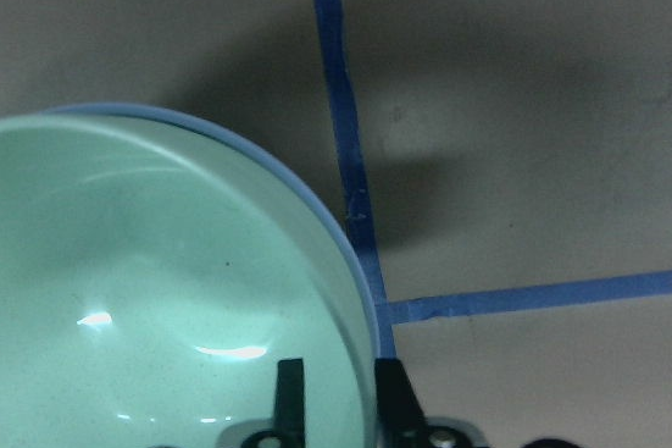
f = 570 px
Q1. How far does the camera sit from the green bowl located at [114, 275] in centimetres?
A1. 22.4cm

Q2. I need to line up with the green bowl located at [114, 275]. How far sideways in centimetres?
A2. Left: 8.4cm

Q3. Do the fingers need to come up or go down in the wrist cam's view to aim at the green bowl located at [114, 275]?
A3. Up

